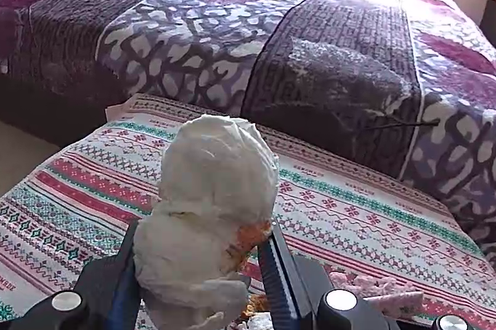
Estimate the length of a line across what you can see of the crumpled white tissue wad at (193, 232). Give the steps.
Actual size ≈ 3.0 cm
Edges: (144, 217), (251, 251)
Size in the image = √((251 - 144)² + (251 - 217)²) = 112 px
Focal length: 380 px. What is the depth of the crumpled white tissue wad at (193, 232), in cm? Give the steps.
Depth = focal length · actual size / size in the image = 380 · 3.0 / 112 = 10.2 cm
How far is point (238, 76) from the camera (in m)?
0.575
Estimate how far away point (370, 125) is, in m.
0.510
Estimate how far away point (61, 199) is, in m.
0.411
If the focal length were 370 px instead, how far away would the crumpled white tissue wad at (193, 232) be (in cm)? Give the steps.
Depth = focal length · actual size / size in the image = 370 · 3.0 / 112 = 9.9 cm
